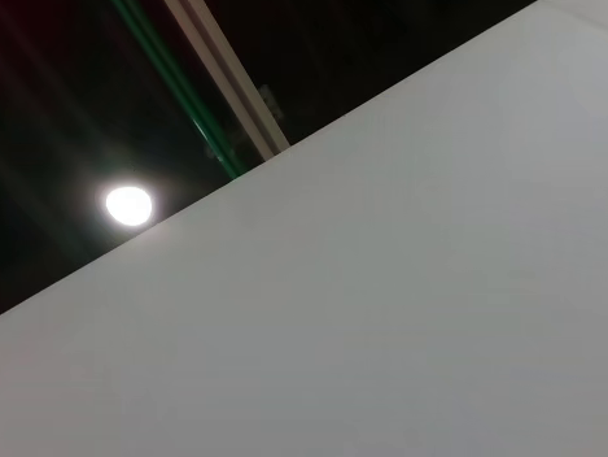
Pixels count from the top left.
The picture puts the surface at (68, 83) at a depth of 2920 mm.
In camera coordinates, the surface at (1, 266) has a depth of 3172 mm.
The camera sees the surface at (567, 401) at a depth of 521 mm.
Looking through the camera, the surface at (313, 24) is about 3031 mm away.
